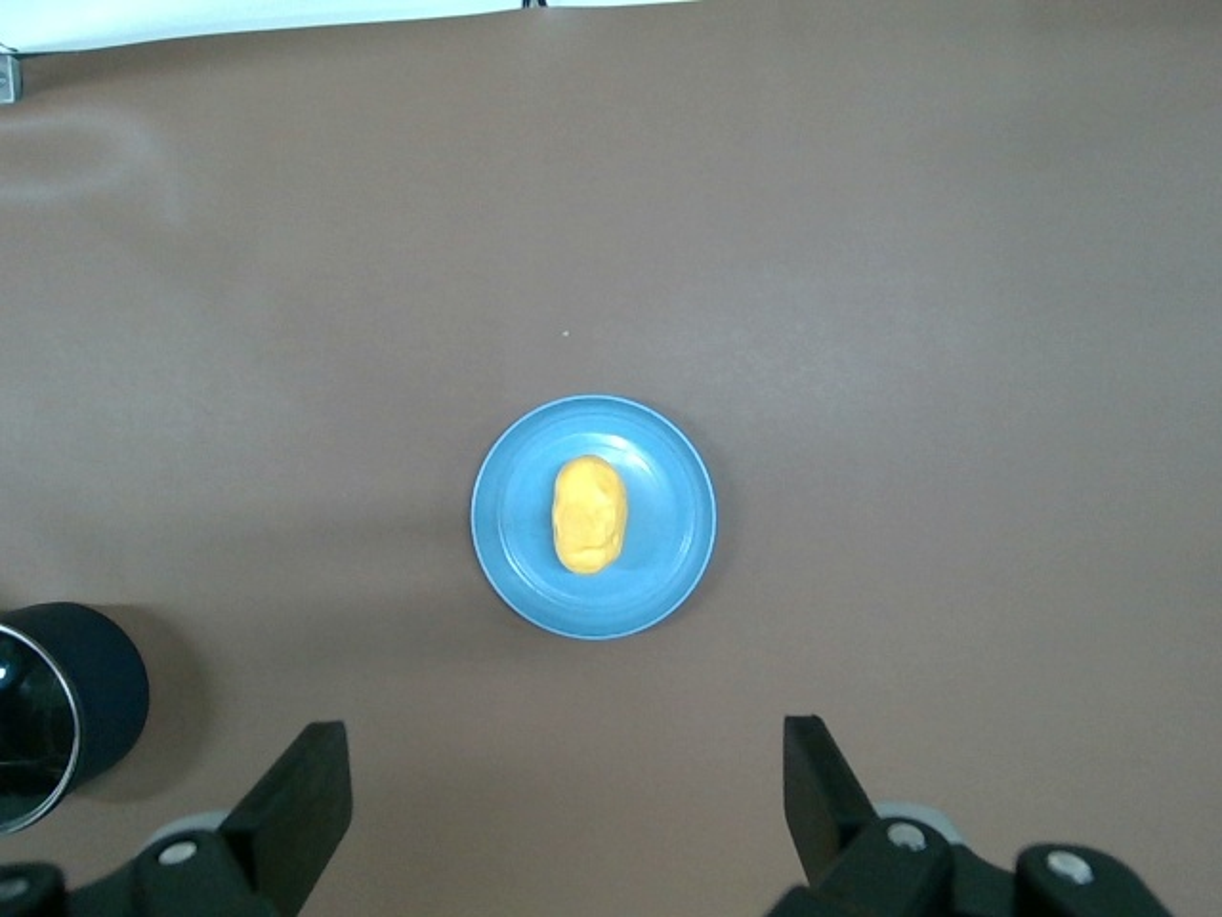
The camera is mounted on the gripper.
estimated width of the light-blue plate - 19.6 centimeters.
